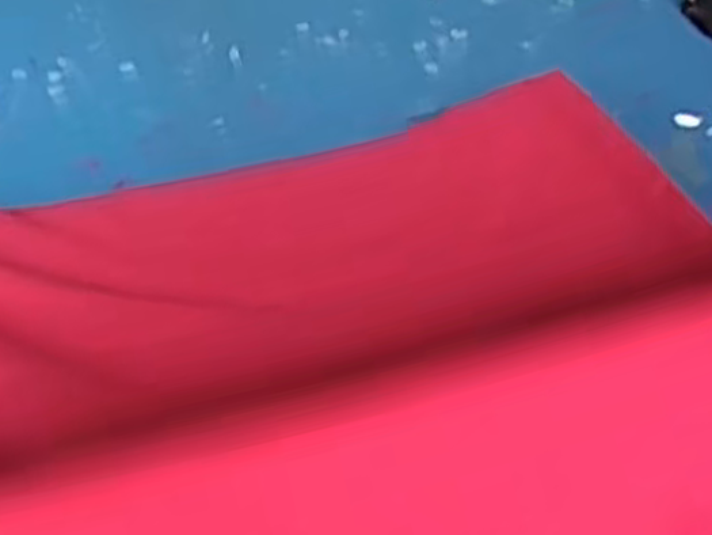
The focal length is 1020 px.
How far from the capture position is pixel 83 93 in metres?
0.699

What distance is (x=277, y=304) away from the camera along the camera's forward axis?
483 millimetres

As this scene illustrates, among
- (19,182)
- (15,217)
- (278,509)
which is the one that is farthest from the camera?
(19,182)

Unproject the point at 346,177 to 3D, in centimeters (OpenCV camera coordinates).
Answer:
(-0.5, -5.1, 58.0)

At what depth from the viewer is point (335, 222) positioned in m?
0.550

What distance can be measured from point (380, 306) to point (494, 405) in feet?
0.283

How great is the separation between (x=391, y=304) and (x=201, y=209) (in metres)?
0.135

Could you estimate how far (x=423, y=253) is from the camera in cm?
52.8

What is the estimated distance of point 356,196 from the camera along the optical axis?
565 mm

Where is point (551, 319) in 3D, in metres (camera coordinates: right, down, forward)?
(0.092, 0.025, 0.474)

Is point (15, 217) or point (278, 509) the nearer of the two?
point (278, 509)

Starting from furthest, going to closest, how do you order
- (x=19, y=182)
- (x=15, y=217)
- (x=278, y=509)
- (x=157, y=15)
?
(x=157, y=15)
(x=19, y=182)
(x=15, y=217)
(x=278, y=509)

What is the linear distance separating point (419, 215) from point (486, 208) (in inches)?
1.42

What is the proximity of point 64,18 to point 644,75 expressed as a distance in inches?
17.10

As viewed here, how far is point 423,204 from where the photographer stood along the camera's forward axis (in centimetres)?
55.8

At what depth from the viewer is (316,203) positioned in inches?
22.17

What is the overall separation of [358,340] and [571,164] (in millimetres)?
177

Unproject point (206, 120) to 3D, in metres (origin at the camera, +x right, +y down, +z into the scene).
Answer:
(-0.096, -0.094, 0.668)

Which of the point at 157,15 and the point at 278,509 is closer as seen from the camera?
the point at 278,509

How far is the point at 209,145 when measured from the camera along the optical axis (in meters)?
0.646

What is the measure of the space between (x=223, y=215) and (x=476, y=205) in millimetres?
137

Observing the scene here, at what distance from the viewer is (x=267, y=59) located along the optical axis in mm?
728
